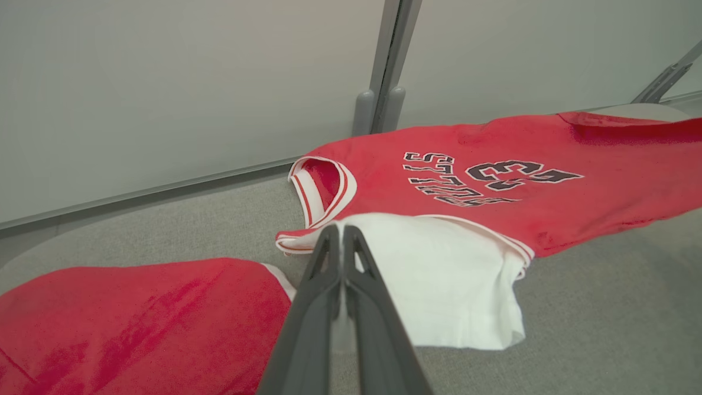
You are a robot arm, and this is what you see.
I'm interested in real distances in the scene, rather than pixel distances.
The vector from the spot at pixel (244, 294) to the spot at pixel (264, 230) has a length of 8.4 cm.
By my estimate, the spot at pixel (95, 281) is 20.3 cm from the camera.
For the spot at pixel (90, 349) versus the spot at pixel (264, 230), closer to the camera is the spot at pixel (90, 349).
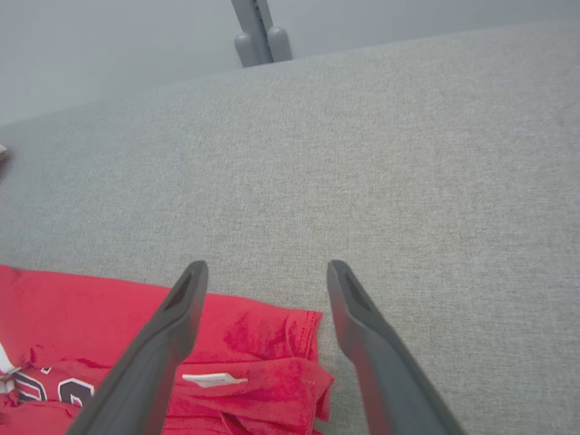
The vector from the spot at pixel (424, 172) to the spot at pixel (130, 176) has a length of 27.8 cm.
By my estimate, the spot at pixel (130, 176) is 30.4 cm from the camera.
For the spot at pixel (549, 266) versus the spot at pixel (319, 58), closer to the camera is the spot at pixel (549, 266).
